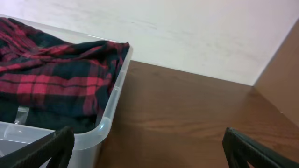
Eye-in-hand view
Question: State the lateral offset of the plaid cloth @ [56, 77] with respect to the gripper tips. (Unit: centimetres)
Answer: left: 12.4 centimetres

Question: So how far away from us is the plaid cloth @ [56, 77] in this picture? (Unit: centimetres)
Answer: about 20.3 centimetres

